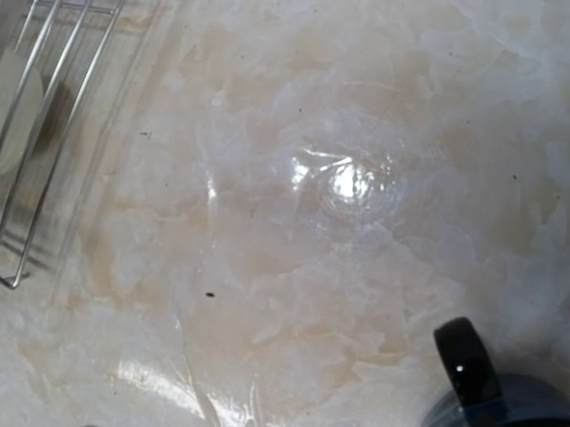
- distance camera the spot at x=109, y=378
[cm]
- 26.7 centimeters
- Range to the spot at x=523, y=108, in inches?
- 8.3 inches
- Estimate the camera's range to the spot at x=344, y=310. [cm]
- 22.8 centimeters
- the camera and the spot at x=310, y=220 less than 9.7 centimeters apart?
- no
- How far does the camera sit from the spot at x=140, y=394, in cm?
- 25.9 centimeters
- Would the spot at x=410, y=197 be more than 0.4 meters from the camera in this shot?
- no
